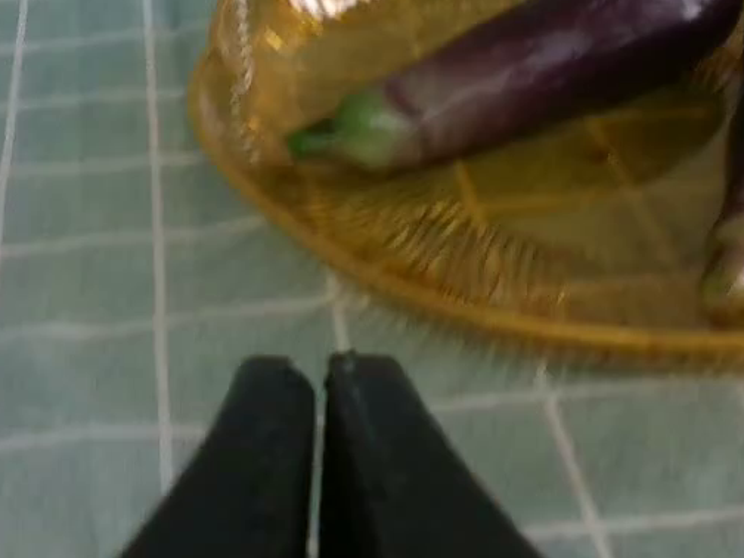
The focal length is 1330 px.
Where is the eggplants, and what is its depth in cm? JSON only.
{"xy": [541, 53], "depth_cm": 40.7}
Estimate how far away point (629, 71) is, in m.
0.419
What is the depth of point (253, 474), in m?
0.092
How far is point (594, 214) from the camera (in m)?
0.389
